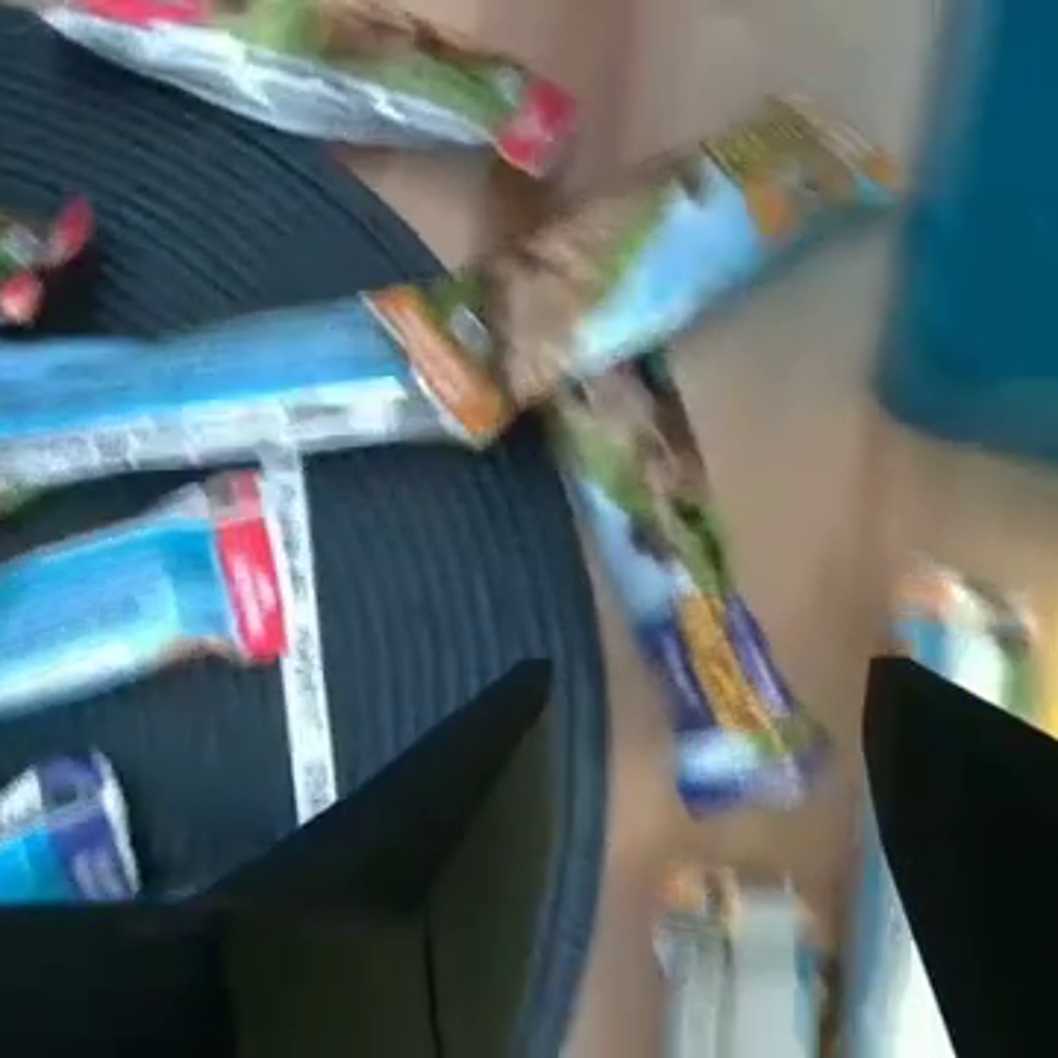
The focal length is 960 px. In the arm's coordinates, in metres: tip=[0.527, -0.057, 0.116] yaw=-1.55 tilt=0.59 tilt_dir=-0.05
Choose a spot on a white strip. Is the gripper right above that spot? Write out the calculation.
White strip: pixel (283, 483)
Where the gripper would land: (643, 720)
Offset right in the picture: about -0.083 m
Offset up in the picture: about 0.053 m
Picture right, in the arm's axes = (cos(yaw), sin(yaw)) = (cos(-1.55), sin(-1.55)) = (0.021, -1.000)
Picture up, in the arm's axes = (-sin(yaw), cos(yaw)) = (1.000, 0.021)
Move = offset right * picture right + offset up * picture up = -0.083 * (0.021, -1.000) + 0.053 * (1.000, 0.021) = (0.051, 0.084) m
New position = tip + move = (0.527, -0.057) + (0.051, 0.084) = (0.578, 0.027) m
Distance to move = sqrt(0.051^2 + 0.084^2) = 0.098 m
Lined up (within 0.02 m)? 0.098 >= 0.02, so no
